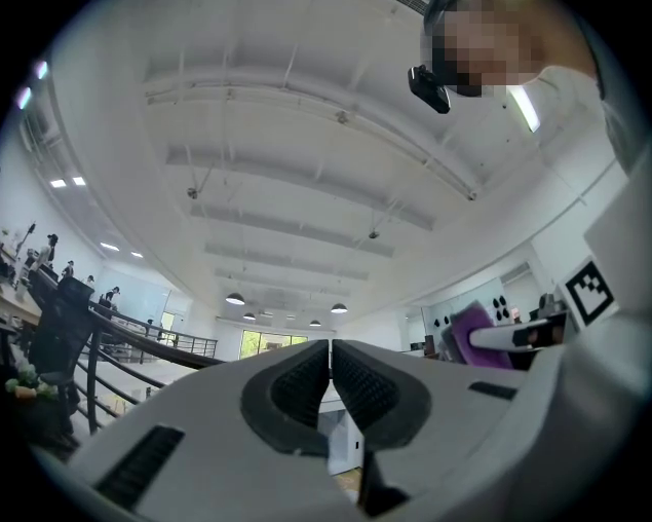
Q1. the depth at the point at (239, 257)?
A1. 4.46 meters.

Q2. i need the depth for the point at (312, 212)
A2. 3.30 meters.

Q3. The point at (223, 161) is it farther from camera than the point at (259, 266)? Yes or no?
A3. No.

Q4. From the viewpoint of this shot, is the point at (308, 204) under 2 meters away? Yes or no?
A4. No.

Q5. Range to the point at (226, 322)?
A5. 6.11 meters.

